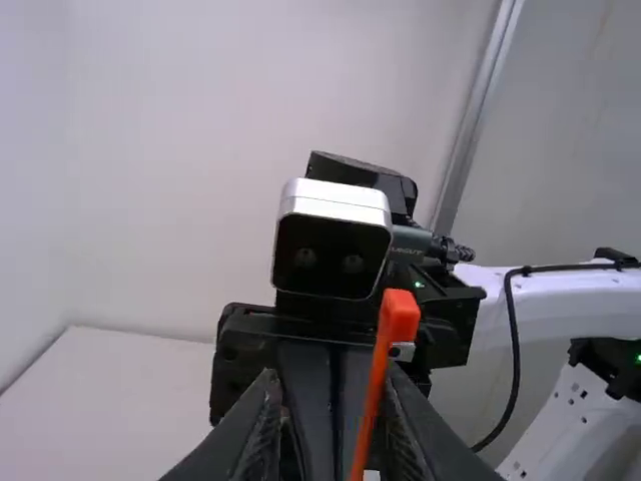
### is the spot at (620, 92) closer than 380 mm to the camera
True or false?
False.

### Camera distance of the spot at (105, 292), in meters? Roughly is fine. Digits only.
0.88

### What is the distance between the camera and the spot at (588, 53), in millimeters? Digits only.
791

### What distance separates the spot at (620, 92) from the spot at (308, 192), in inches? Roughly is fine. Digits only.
38

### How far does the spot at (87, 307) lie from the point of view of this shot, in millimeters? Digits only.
891

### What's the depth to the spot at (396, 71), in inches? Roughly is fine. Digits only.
31

